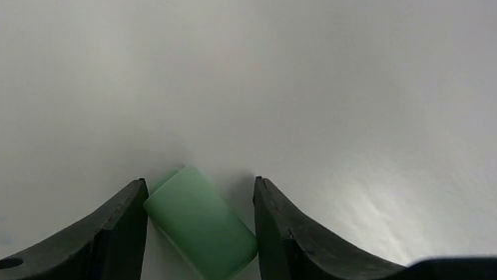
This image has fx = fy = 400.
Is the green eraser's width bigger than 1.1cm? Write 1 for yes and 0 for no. 1
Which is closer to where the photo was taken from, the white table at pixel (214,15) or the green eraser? green eraser
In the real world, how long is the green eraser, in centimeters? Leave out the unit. 3.9
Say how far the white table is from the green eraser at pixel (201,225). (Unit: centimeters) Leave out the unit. 8.6
